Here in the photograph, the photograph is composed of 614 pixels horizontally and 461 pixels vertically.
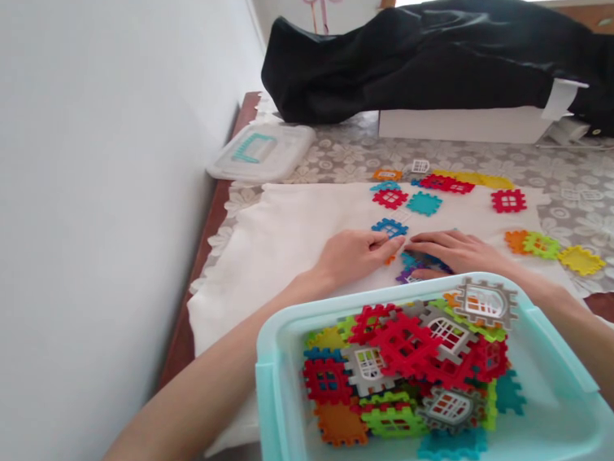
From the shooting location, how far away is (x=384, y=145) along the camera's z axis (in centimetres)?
57.2

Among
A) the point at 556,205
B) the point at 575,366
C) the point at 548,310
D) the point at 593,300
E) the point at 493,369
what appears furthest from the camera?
the point at 556,205

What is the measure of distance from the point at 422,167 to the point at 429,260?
253 mm

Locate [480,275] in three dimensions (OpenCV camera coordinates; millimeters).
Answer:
(162, 56, 214)

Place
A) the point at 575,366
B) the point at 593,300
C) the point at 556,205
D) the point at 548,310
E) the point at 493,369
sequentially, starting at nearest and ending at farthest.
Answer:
1. the point at 575,366
2. the point at 493,369
3. the point at 548,310
4. the point at 593,300
5. the point at 556,205

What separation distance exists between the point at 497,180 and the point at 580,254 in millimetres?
216

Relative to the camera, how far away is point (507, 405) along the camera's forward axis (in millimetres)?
205

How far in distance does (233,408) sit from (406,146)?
633 millimetres

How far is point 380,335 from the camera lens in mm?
223

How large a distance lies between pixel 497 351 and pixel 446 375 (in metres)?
0.059

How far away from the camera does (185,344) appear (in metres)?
0.351

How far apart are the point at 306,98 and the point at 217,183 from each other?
315mm

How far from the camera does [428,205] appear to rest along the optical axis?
42.8 cm

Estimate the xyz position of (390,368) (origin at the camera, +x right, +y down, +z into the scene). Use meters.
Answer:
(0.074, 0.162, 0.210)

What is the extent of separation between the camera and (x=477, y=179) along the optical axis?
450 mm

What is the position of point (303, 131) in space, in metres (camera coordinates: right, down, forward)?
(-0.001, -0.305, 0.630)

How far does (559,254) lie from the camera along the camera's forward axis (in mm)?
330

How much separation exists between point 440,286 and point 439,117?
55.4 cm

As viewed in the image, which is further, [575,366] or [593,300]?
[593,300]

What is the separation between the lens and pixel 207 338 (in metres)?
0.346

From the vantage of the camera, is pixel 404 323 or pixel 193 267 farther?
pixel 193 267

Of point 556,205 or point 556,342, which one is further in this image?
point 556,205

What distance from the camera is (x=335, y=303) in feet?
0.736
